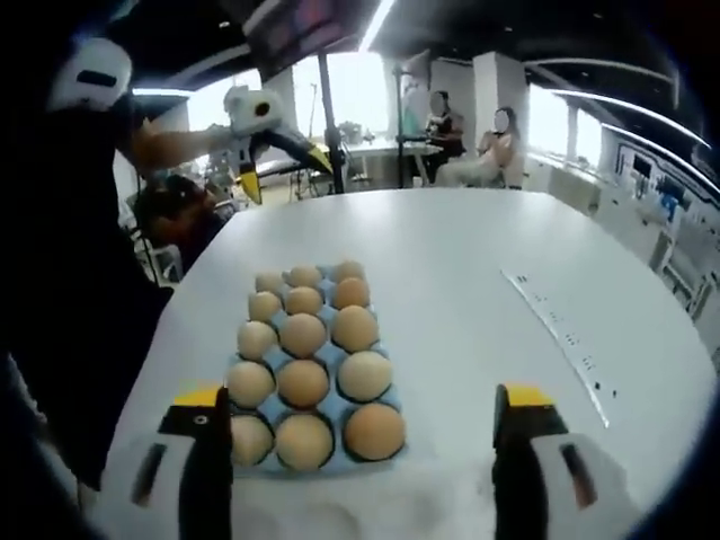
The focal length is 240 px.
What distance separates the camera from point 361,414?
135 mm

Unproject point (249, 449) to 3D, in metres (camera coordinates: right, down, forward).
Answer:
(-0.074, 0.118, 0.111)

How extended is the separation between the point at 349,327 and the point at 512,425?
0.149m

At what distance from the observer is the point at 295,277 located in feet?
0.875

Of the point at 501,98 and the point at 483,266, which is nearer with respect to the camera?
the point at 483,266

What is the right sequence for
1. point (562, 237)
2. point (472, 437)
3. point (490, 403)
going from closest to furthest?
1. point (472, 437)
2. point (490, 403)
3. point (562, 237)

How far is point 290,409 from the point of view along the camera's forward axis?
0.486 feet

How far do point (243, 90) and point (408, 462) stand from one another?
0.449 metres

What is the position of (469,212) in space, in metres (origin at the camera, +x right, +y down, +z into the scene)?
(0.262, -0.140, 0.517)

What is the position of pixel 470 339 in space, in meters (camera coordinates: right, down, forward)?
(0.116, 0.073, 0.223)

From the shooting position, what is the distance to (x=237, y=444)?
11.0cm

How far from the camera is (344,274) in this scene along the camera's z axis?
27.2 cm

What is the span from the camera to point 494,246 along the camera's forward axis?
1.252 ft

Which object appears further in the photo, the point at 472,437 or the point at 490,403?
the point at 490,403

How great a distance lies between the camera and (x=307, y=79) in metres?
3.077

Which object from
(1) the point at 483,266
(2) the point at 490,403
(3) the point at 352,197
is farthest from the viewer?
(3) the point at 352,197

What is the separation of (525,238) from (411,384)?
15.93 inches

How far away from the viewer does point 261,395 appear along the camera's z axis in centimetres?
15.0

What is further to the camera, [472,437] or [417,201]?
[417,201]

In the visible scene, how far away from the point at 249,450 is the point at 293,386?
0.060 metres

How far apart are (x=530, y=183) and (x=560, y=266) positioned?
316.4cm

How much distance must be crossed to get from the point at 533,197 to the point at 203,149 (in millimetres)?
959

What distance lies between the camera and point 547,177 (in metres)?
2.053
